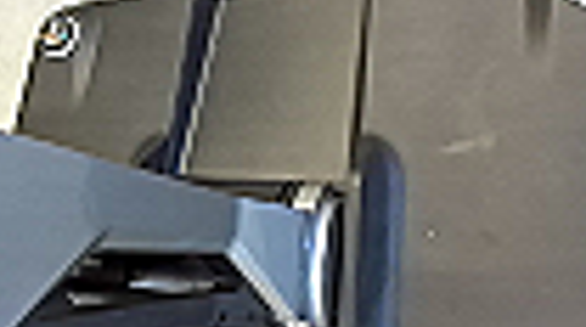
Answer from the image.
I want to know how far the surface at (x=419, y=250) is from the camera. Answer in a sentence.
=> From the lens, the surface at (x=419, y=250) is about 0.400m away.
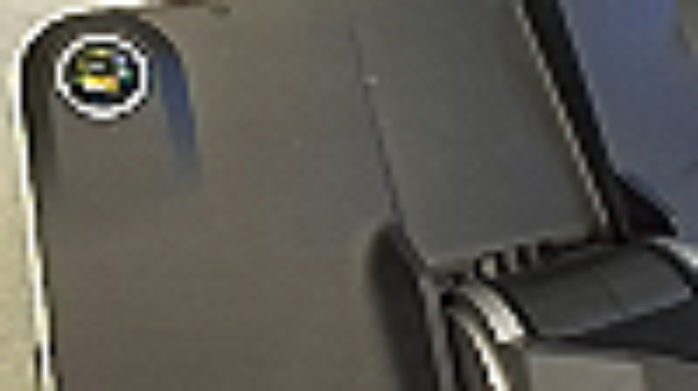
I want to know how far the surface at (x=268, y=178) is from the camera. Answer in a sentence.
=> From the lens, the surface at (x=268, y=178) is about 0.445m away.
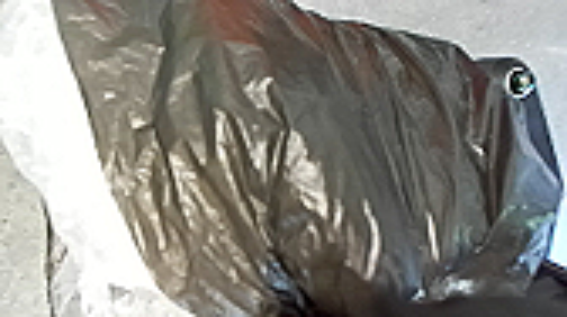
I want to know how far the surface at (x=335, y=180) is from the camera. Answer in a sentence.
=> From the lens, the surface at (x=335, y=180) is about 0.122m away.
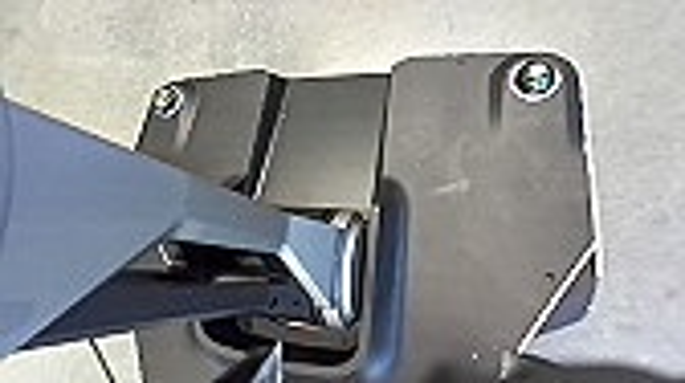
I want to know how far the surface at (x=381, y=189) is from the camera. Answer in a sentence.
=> From the lens, the surface at (x=381, y=189) is about 0.444m away.
